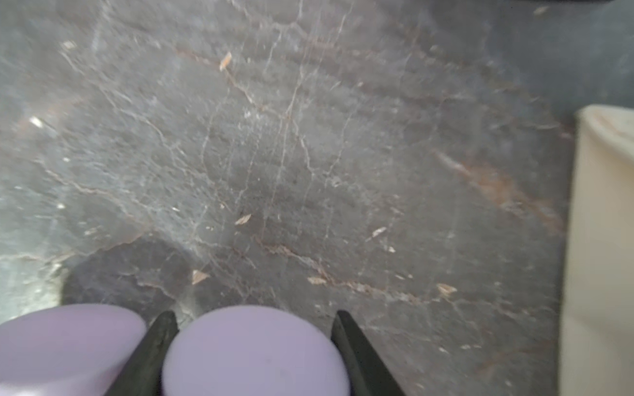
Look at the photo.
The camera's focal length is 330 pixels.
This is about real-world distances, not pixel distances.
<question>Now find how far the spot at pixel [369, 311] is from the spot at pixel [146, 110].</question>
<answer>about 10.3 centimetres</answer>
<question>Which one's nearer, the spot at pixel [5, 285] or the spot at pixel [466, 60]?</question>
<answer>the spot at pixel [5, 285]</answer>
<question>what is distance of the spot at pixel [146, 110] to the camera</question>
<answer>about 10.3 centimetres</answer>
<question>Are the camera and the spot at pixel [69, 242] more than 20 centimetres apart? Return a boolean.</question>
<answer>false</answer>
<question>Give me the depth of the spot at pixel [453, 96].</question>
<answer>about 12.8 centimetres</answer>
